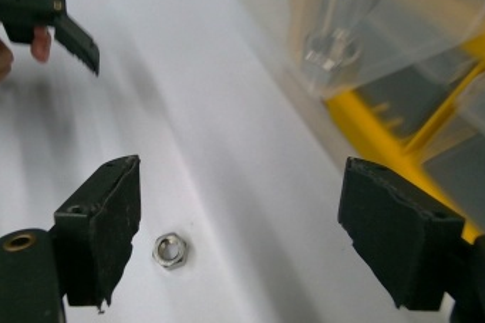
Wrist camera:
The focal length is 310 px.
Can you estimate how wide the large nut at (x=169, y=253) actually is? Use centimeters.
2.3 centimeters
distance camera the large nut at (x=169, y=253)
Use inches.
8.2 inches
